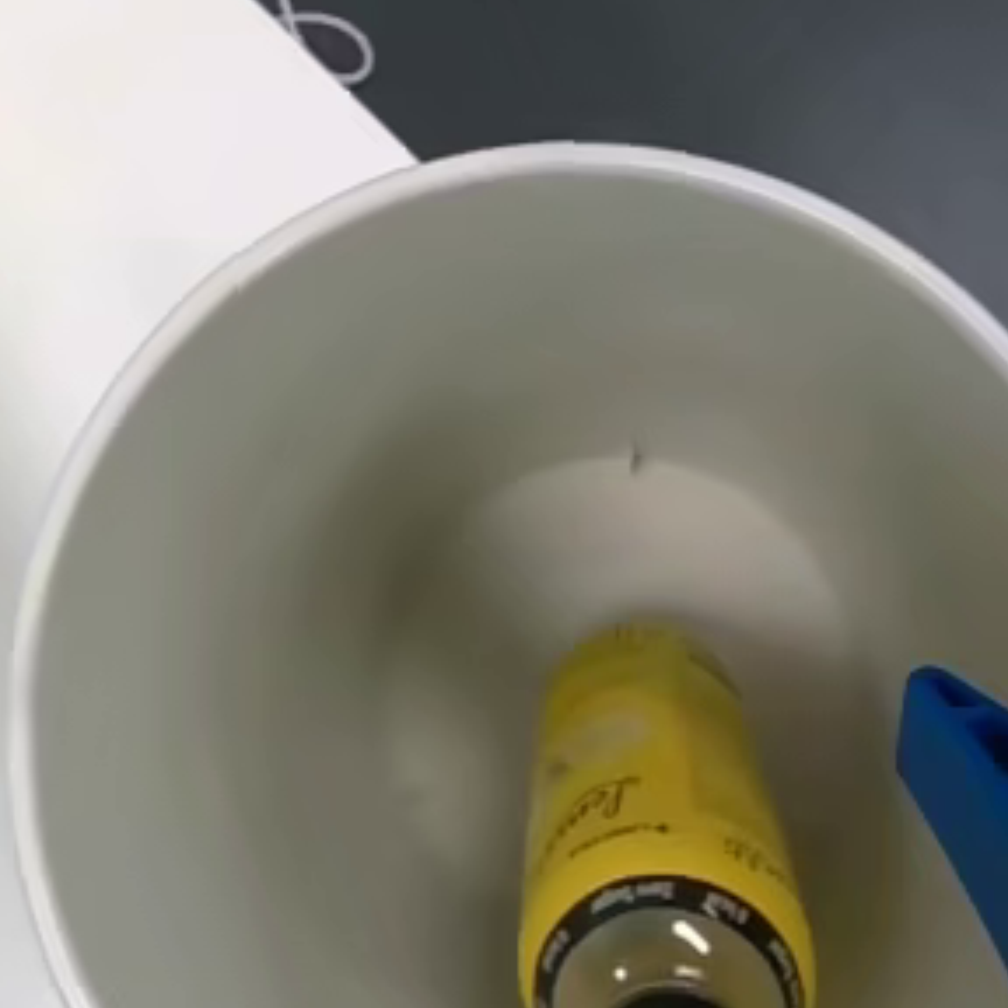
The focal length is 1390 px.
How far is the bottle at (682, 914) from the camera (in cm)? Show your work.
True span ≈ 6.0 cm
Edge pixels: (519, 961), (792, 883)
Apparent span = √((792 − 519)² + (961 − 883)²) = 284 px
Depth = focal length × true span ÷ apparent span = 1390 × 6.0 ÷ 284 = 29.4 cm
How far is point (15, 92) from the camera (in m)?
0.572
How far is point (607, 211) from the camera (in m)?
0.284
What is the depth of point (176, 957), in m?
0.279
